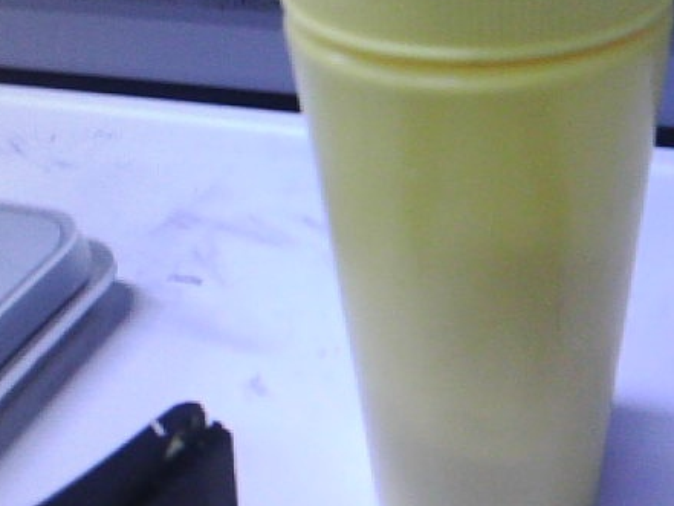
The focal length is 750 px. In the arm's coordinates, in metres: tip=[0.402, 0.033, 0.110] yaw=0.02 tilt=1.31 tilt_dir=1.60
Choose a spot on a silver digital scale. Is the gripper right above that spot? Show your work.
Silver digital scale: at (45, 300)
Where the gripper would land: below the image
Offset right in the image ≈ -0.135 m
Offset up in the image ≈ 0.110 m
Image right, in the arm's axes = (cos(yaw), sin(yaw)) = (cos(0.02), sin(0.02)) = (1.000, 0.020)
Image up, in the arm's axes = (-sin(yaw), cos(yaw)) = (-0.020, 1.000)
Move = offset right × image right + offset up × image up = -0.135 × (1.000, 0.020) + 0.110 × (-0.020, 1.000) = (-0.137, 0.107) m
Goal = tip + move = (0.402, 0.033) + (-0.137, 0.107) = (0.265, 0.140) m
Distance to move = √((-0.137)² + 0.107²) = 0.174 m
Lined up (within 0.02 m)? 0.174 ≥ 0.02, so no
